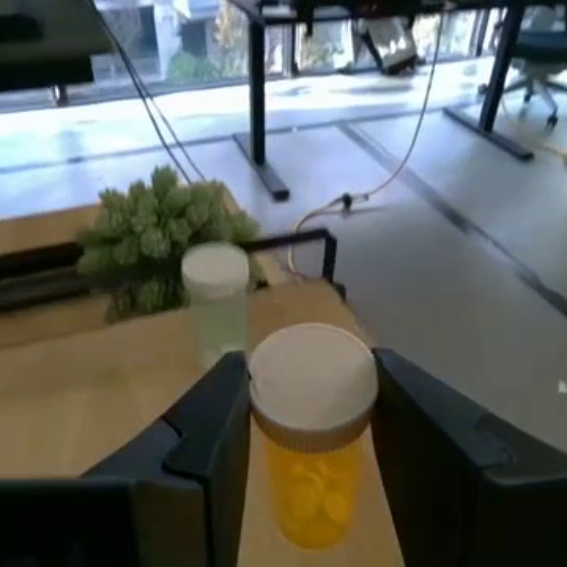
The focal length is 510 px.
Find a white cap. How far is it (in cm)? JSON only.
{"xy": [216, 265], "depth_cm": 20.4}
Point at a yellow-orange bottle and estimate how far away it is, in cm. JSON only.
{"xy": [311, 361], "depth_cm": 9.8}
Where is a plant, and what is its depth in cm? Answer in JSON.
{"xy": [164, 218], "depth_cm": 39.0}
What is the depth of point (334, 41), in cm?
342.1
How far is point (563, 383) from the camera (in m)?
1.486
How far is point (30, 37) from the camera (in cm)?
74.2
